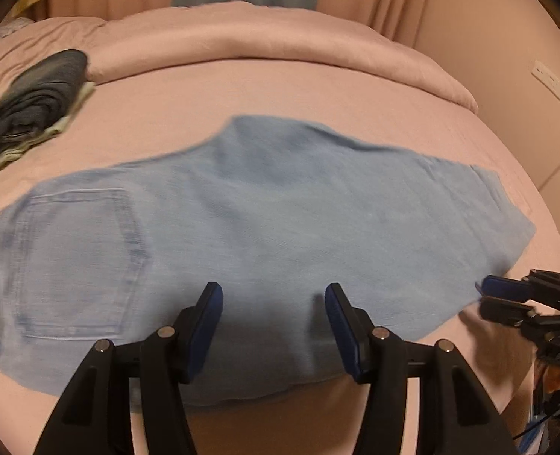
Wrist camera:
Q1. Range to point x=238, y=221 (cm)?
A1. 14.4 centimeters

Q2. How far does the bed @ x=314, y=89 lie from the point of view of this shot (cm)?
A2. 31.3 centimeters

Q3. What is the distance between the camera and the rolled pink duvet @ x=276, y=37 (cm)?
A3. 33.9 centimeters

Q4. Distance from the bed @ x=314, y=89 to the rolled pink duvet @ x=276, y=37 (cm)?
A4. 17.0 centimeters

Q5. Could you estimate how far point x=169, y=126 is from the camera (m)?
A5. 0.216 meters

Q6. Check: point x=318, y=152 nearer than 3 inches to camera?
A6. no

